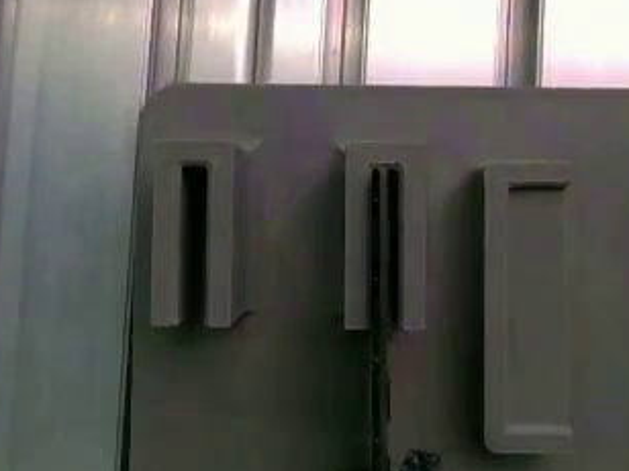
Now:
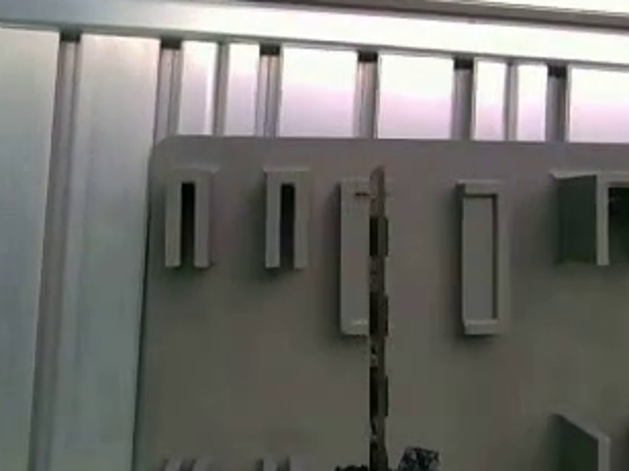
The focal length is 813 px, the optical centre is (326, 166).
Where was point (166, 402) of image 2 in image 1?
out of view
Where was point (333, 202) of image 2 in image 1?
[466, 202]
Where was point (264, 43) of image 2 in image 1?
out of view
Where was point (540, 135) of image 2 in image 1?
out of view
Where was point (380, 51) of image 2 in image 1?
out of view
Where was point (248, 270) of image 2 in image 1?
[310, 324]
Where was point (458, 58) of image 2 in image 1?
out of view
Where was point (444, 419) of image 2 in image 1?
out of view
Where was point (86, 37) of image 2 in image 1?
out of view
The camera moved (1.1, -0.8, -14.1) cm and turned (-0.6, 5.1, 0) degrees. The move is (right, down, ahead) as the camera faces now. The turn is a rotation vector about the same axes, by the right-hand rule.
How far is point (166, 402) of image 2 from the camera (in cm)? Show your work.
Same point in image 1: out of view, so can't triangulate
Depth: about 30.9 cm
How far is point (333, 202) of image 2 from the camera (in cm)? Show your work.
Same point in image 1: (466, 202)
Lens distortion: small
Corrected for the turn = (466, 202) rotated by (0.6, -5.1, 0) degrees = (392, 193)
Parallax in x = 392 - 333 = 59 px
Pixels from centre = 392 - 326 = 66 px
Depth = (focal length * move right - pixels from centre * move ahead) / parallax = (813 * 1.1 - 66 * (-14.1)) / 59 = (894.3 - (-930.6)) / 59 = 1824.9 / 59 = 30.9 cm
